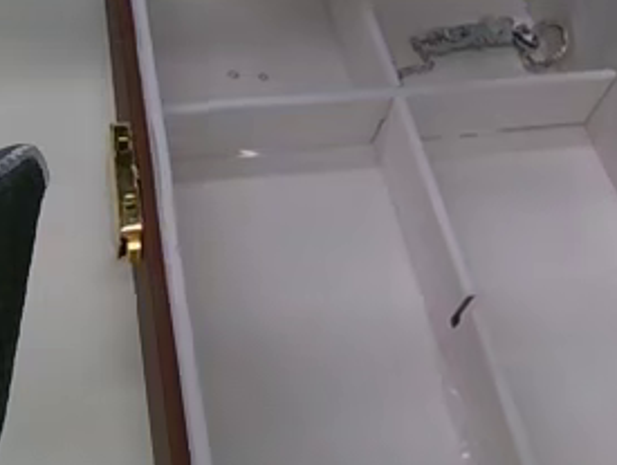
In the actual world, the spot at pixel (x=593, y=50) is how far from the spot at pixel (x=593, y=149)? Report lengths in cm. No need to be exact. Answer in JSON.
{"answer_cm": 3}

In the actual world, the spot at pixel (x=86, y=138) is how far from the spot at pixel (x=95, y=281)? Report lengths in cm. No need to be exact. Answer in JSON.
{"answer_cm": 5}

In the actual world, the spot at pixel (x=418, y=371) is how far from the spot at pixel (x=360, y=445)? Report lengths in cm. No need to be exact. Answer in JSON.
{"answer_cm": 3}

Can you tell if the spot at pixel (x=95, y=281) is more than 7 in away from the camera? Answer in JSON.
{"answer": true}

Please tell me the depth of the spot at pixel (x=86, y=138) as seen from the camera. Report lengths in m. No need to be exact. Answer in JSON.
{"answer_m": 0.27}

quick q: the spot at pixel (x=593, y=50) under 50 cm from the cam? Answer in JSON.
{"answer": true}

